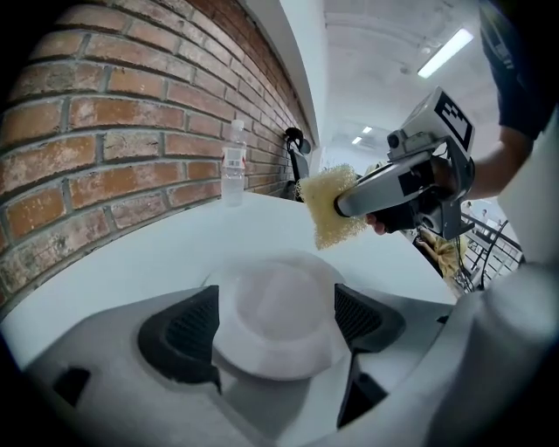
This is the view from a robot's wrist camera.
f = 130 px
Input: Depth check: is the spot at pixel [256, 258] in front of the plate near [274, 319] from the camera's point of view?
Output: Nope
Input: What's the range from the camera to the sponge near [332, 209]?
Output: The sponge near [332, 209] sits about 128 millimetres away.
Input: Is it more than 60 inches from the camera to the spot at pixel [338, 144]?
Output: Yep
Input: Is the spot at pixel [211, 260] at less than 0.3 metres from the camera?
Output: Yep
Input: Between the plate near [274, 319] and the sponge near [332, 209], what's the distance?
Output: Estimated: 118 millimetres.
